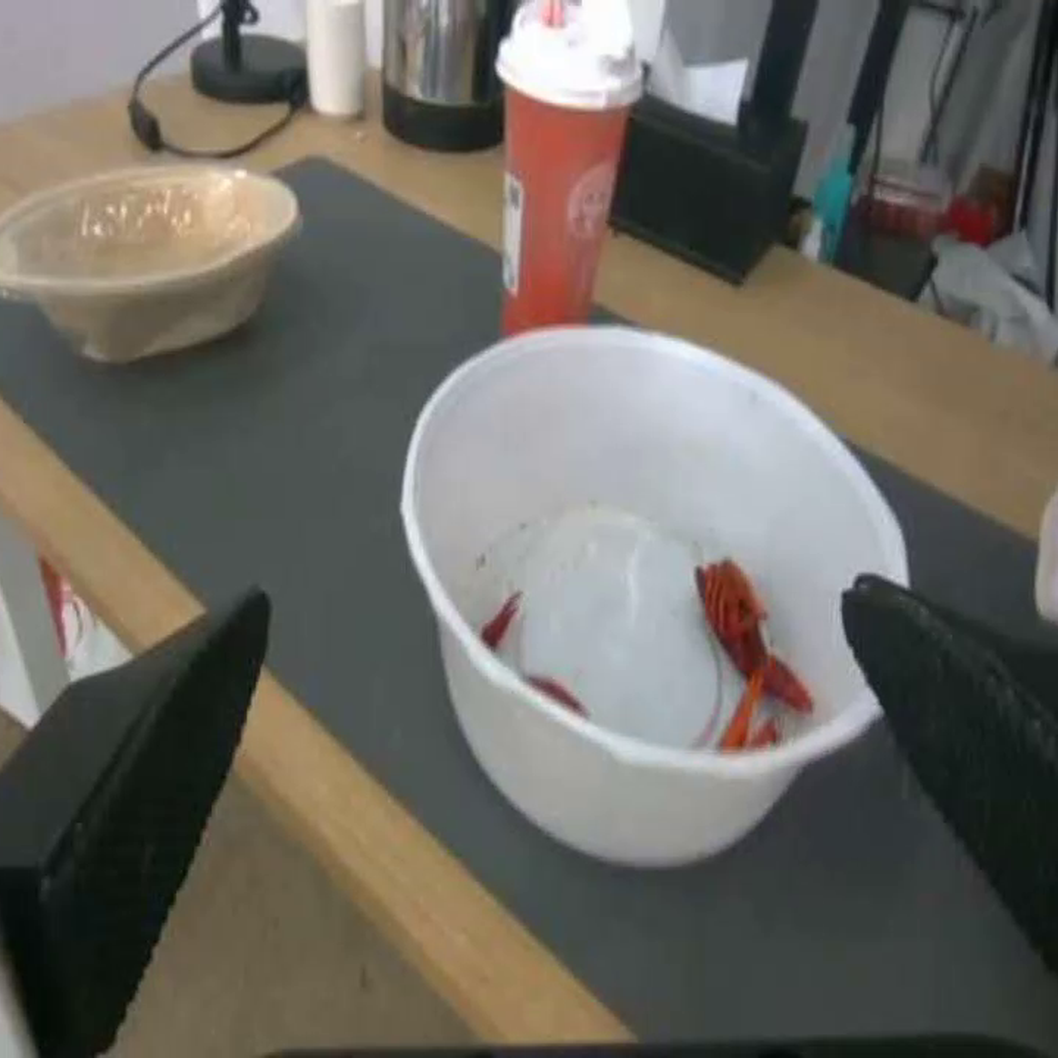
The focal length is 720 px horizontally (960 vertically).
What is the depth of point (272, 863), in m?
1.143
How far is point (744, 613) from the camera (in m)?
0.399
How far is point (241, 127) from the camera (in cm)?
82.4
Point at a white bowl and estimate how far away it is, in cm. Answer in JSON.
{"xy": [642, 423], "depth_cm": 44.2}
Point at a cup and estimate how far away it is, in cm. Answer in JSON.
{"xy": [569, 68], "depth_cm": 40.5}
